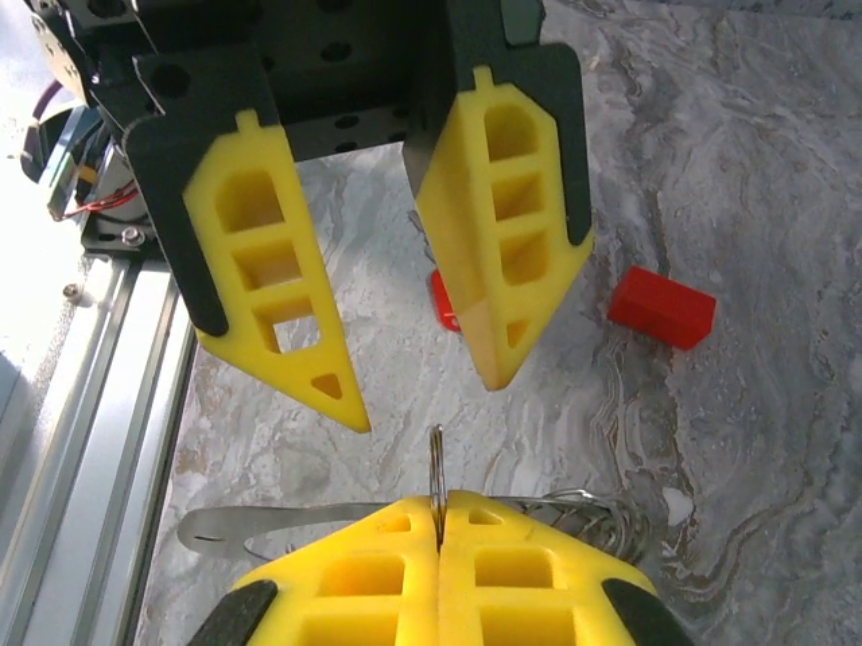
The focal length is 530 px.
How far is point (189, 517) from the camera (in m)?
0.280
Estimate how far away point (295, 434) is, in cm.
30.7
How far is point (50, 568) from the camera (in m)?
0.263
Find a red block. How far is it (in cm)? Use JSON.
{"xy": [660, 304], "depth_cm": 34.1}
